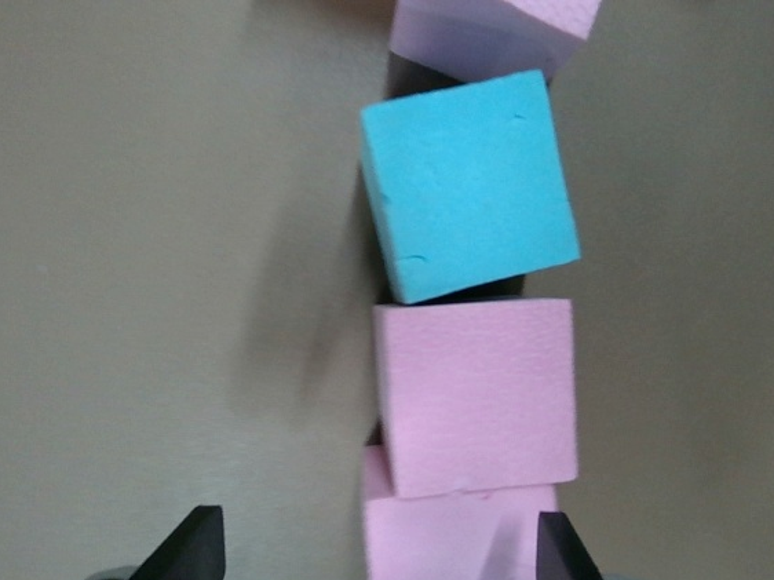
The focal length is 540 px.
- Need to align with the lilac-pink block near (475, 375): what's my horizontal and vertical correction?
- Right: 2.9 centimetres; up: 5.0 centimetres.
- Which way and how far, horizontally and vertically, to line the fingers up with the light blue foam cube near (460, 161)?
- Right: 2.5 centimetres; up: 11.6 centimetres.
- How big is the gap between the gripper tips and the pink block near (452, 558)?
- About 2.7 centimetres.
